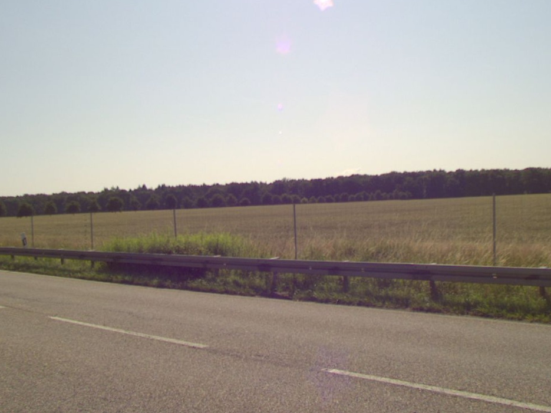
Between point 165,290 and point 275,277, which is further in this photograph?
point 165,290

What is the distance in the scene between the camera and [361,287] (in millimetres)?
12254

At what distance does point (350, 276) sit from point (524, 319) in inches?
144

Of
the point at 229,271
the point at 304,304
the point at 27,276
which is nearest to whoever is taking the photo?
the point at 304,304

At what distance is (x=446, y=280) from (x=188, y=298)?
5.64 metres

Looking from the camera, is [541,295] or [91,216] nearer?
[541,295]

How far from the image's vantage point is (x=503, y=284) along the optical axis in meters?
9.98

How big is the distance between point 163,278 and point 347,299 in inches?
246

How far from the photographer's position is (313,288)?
13034 millimetres

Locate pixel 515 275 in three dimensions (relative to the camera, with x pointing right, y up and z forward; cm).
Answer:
(401, -112, 985)

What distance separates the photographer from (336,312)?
34.8 feet

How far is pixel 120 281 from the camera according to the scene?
1633 centimetres

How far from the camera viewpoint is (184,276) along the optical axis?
1581 centimetres

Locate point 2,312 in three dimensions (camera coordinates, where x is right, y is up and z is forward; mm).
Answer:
(-5165, -1950, 11052)

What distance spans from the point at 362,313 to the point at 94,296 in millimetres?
6699

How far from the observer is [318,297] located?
38.7 feet

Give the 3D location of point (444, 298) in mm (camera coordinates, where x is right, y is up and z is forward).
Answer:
(3072, -1634, 10709)

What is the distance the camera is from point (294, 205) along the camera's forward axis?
587 inches

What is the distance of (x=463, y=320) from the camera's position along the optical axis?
9546mm

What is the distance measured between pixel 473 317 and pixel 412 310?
1099 mm

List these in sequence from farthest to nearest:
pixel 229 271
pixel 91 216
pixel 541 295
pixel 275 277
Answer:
1. pixel 91 216
2. pixel 229 271
3. pixel 275 277
4. pixel 541 295

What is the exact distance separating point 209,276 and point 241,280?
133cm
